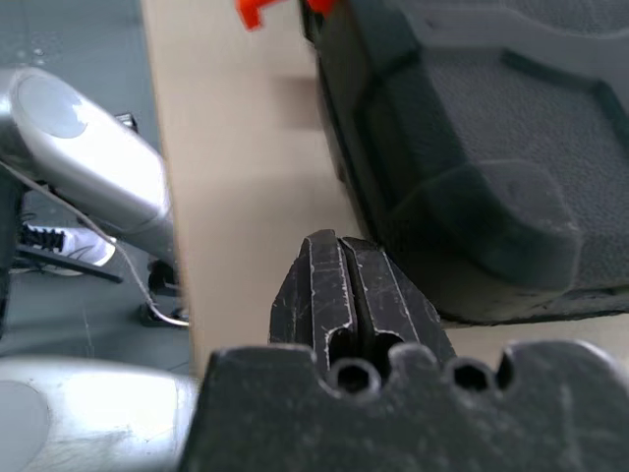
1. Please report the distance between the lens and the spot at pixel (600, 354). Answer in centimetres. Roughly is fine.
approx. 5 cm
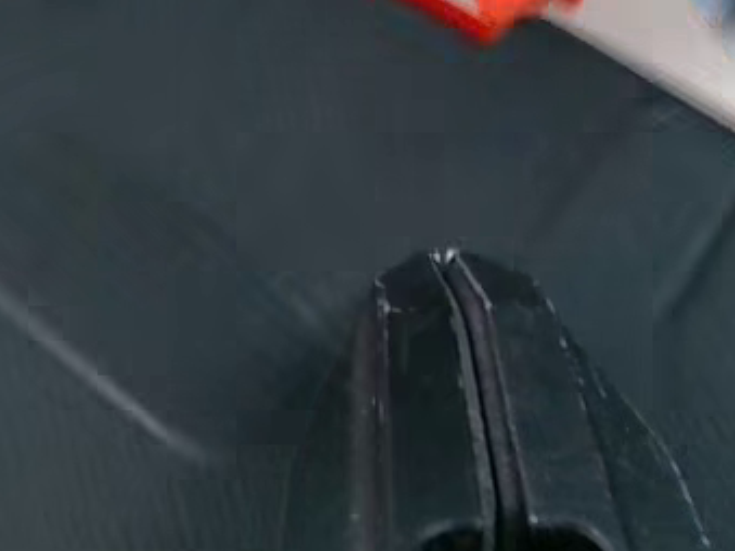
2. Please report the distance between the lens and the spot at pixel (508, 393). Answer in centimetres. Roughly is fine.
approx. 7 cm
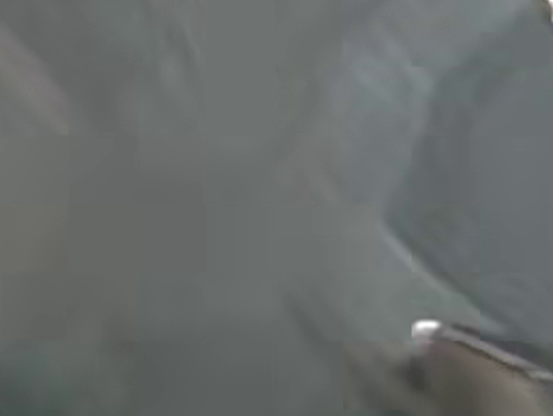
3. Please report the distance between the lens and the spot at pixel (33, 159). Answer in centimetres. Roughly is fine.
approx. 12 cm
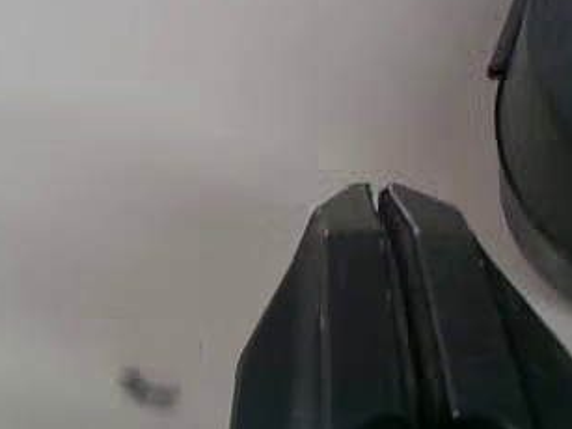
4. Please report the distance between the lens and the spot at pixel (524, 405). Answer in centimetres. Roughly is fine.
approx. 6 cm
